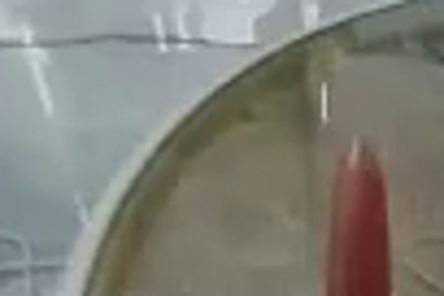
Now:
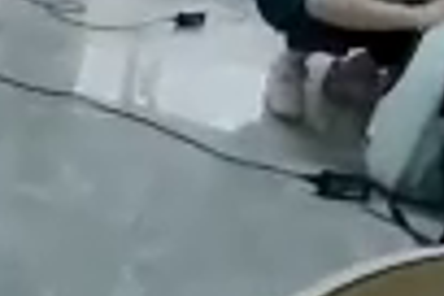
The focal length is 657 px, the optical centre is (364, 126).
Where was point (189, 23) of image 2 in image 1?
out of view
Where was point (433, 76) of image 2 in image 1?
out of view
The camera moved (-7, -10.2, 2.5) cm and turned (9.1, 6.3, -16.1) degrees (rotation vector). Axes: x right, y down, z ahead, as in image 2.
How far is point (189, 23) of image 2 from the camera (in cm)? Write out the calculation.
In image 1: out of view, so can't triangulate
Depth ≈ 218.1 cm
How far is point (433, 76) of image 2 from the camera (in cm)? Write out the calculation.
In image 1: out of view, so can't triangulate
Depth ≈ 139.5 cm
